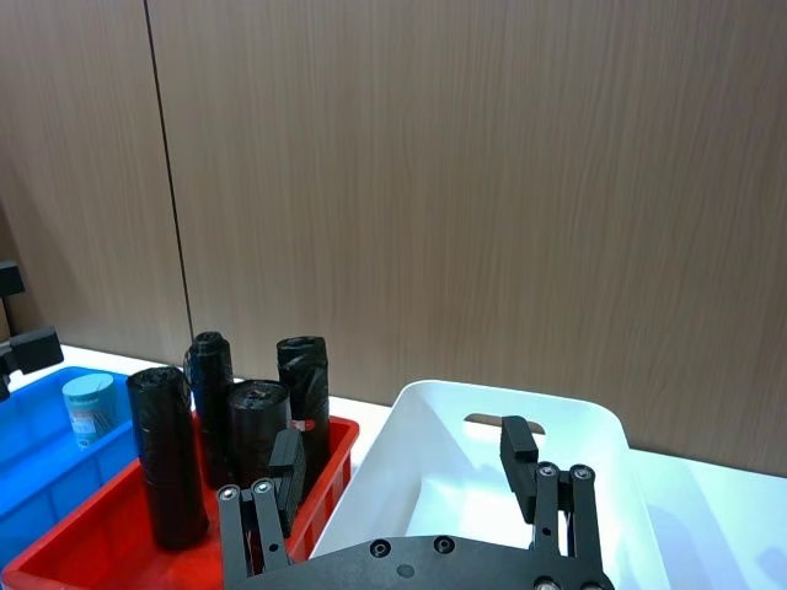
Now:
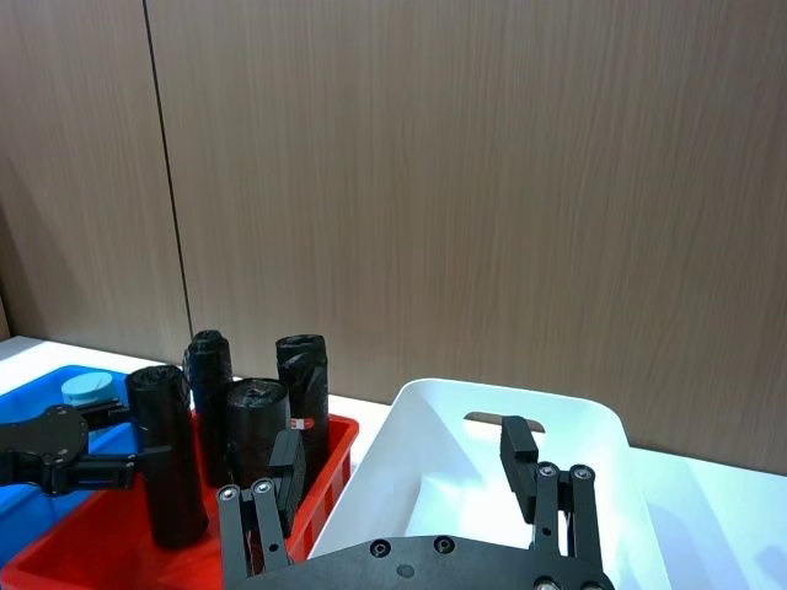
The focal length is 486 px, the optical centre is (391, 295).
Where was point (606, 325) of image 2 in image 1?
[607, 326]
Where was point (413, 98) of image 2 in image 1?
[414, 100]
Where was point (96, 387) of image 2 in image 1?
[97, 389]
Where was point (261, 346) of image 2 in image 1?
[262, 347]
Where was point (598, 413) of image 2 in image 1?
[598, 415]
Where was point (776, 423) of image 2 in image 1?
[776, 425]
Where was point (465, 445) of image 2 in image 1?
[465, 446]
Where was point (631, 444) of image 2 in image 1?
[631, 445]
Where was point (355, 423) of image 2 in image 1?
[356, 424]
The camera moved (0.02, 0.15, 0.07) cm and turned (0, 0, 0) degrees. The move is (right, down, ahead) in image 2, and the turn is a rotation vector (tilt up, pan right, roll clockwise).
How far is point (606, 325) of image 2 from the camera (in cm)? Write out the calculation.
In image 1: (607, 326)
Lens distortion: small
With the camera's turn undone = (607, 326) rotated by (0, 0, 0) degrees = (607, 326)
Shift in x = 607 - 606 = 1 px, too small to triangulate
Depth ≈ 52.2 cm
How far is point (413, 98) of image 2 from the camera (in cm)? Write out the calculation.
In image 1: (414, 100)
Lens distortion: small
With the camera's turn undone = (414, 100) rotated by (0, 0, 0) degrees = (414, 100)
Shift in y = 100 - 98 = 2 px, too small to triangulate
Depth ≈ 51.9 cm
